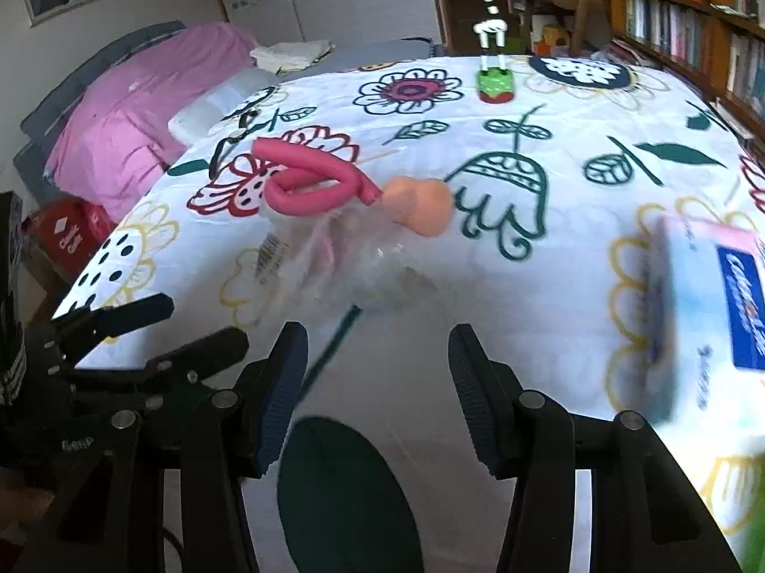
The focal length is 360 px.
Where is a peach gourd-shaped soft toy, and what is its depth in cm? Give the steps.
Pixel: (421, 207)
Edge pixels: (381, 196), (453, 214)
Span in pixels = sqrt((453 - 381)**2 + (214 - 196)**2) = 74 px
True span ~ 5.0 cm
Depth = focal length * true span / span in pixels = 360 * 5.0 / 74 = 24.3 cm
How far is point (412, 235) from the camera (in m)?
0.252
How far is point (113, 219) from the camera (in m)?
1.316
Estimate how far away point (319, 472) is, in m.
0.148
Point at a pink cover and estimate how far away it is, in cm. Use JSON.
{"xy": [143, 107], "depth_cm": 123.7}
